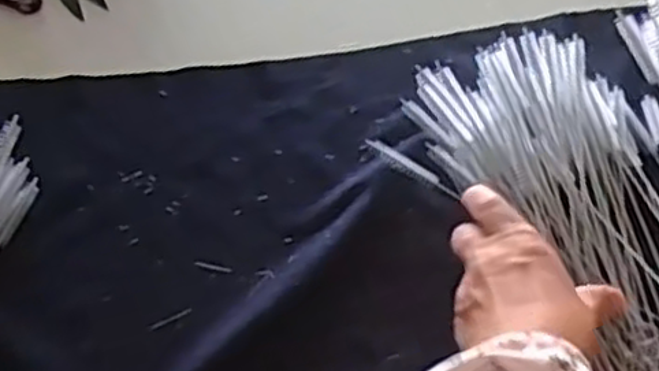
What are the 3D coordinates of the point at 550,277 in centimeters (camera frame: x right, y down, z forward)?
(11.2, 4.7, 45.0)

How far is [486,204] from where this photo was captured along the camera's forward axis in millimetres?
491

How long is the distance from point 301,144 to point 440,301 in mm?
153

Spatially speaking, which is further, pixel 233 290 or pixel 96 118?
pixel 96 118

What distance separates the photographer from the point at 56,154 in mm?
560

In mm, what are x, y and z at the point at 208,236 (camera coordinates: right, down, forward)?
(-73, 31, 537)

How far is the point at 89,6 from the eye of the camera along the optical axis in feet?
2.138

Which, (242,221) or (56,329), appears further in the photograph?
(242,221)

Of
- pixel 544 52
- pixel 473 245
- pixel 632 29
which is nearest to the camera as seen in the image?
pixel 473 245

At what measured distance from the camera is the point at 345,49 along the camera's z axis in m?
0.641

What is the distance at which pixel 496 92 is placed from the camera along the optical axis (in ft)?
1.913

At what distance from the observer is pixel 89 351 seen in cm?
48.7

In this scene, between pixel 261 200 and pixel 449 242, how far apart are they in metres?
0.123

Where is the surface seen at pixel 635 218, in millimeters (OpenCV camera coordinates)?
(188, 21, 548)

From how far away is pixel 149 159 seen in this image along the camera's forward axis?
0.568 metres

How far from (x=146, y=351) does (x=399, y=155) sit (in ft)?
0.657

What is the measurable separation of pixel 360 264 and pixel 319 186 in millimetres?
69

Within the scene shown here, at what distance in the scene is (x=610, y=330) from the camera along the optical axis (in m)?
0.502

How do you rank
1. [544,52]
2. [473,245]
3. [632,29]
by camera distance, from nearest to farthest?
[473,245] < [632,29] < [544,52]

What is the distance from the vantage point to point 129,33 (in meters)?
0.637

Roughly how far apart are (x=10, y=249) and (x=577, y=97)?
368 millimetres

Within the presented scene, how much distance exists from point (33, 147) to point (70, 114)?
3.7 cm

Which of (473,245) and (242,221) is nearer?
(473,245)
